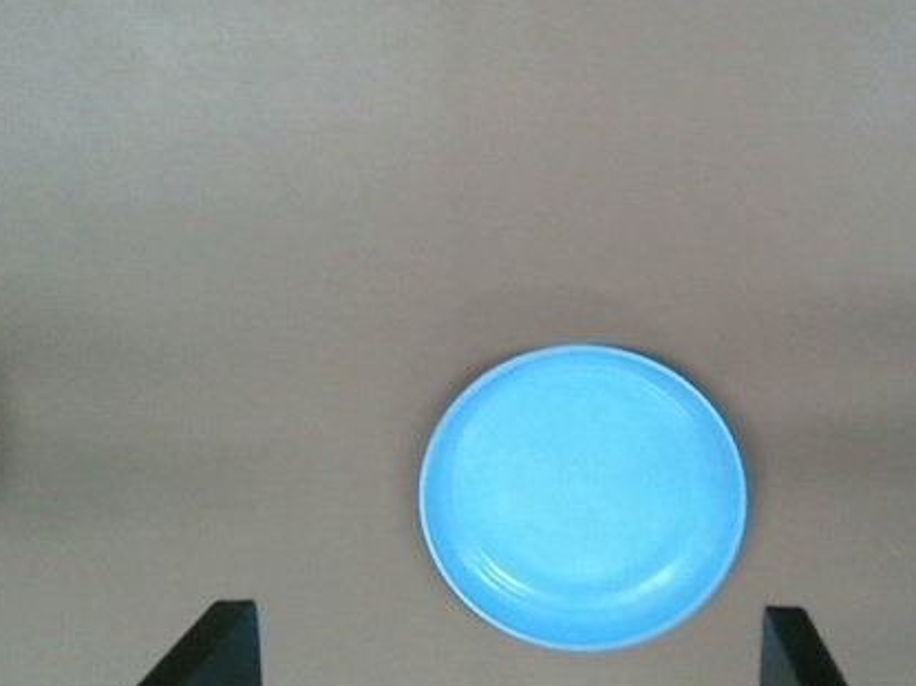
Question: Measured only along the gripper's pointing direction, how far away from the fingertips is the blue plate at pixel (583, 497)?
Answer: 361 mm

Question: Right or left: which way to slide the gripper toward the blue plate at pixel (583, 497)?
Answer: right

